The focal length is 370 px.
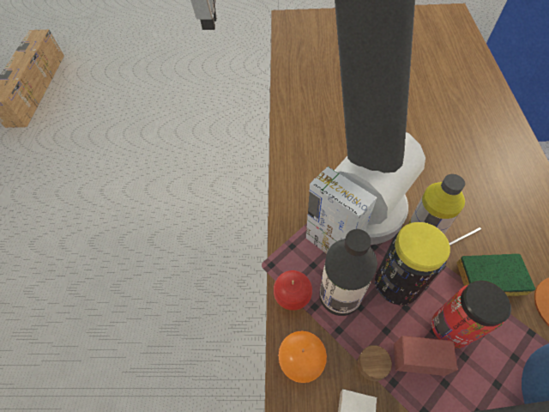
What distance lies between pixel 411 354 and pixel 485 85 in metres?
0.677

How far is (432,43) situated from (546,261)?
0.619m

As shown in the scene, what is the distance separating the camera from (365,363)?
1.674 feet

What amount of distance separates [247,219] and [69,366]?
0.947m

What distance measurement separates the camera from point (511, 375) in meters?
0.518

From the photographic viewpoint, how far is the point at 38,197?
6.245 feet

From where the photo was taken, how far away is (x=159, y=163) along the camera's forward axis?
2000mm

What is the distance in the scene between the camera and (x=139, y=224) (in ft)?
5.874

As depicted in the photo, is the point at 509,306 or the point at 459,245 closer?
the point at 509,306

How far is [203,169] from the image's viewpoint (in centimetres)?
196.5

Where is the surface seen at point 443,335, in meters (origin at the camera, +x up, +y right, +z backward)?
(-0.186, 0.243, -0.526)

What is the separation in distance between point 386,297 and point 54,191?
6.263 feet

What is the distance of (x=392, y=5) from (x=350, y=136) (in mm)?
178

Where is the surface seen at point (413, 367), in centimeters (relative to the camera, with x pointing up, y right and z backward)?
(-22.0, 19.0, -49.7)

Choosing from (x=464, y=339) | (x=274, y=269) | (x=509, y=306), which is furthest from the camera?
(x=274, y=269)

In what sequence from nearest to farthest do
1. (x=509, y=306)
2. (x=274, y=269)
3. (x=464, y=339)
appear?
(x=509, y=306), (x=464, y=339), (x=274, y=269)

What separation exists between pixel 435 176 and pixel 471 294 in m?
0.317

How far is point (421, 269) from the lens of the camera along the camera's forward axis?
0.465m

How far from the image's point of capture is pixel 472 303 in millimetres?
451

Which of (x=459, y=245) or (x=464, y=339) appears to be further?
(x=459, y=245)

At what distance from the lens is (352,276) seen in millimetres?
456

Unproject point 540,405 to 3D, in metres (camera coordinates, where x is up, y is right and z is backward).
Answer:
(-0.225, 0.301, -0.412)

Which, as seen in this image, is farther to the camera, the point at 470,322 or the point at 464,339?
the point at 464,339
